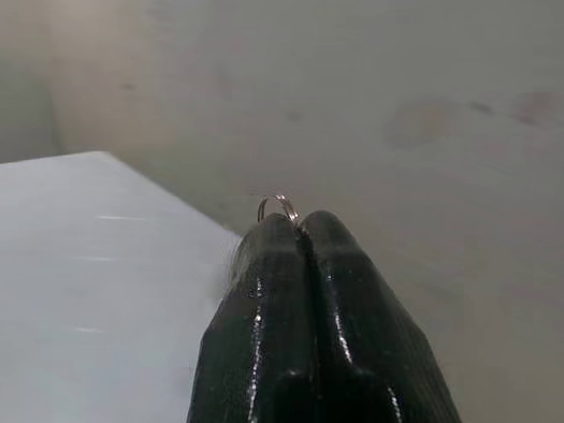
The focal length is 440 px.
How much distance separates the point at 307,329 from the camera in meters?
0.06

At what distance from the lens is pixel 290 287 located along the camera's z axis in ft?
0.23

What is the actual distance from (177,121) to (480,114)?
1.855 ft

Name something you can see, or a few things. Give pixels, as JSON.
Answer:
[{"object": "thin metal ring", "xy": [279, 206]}]

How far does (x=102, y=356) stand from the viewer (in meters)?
0.26

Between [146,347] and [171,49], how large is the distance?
2.101 ft

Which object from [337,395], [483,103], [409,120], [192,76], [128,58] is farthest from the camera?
[128,58]

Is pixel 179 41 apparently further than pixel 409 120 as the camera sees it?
Yes

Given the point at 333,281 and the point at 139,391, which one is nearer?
the point at 333,281

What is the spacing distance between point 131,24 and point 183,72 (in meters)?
0.20

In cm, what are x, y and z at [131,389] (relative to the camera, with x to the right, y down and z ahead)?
(-8.4, 9.9, 23.9)

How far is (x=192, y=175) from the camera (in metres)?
0.81

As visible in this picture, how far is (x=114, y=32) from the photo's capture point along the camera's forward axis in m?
0.93

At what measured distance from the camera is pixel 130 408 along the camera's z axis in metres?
0.23

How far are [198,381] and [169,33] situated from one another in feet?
2.67

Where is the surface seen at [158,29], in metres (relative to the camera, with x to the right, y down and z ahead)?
(-0.228, -0.336, 0.790)

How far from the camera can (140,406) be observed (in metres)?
0.23

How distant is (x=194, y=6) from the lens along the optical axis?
2.398 feet
